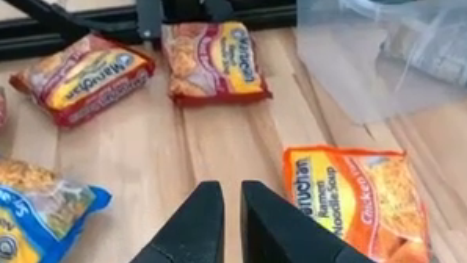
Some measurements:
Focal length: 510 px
State whether the blue-and-yellow noodle packet @ column 0, row 227 lies to the right or left of the orange-and-yellow packet @ column 350, row 185 as seen in the image.
left
The blue-and-yellow noodle packet @ column 0, row 227 is fixed in place; which horizontal direction should the orange packet @ column 210, row 52 be shifted to reach it?
left
In this wrist-camera image, is the blue-and-yellow noodle packet @ column 0, row 227 farther from the camera than the orange packet @ column 210, row 52 or closer to it?
closer
To bring the orange-and-yellow packet @ column 350, row 185 over to the blue-and-yellow noodle packet @ column 0, row 227, does the robot need to move it down or up in the image?
down
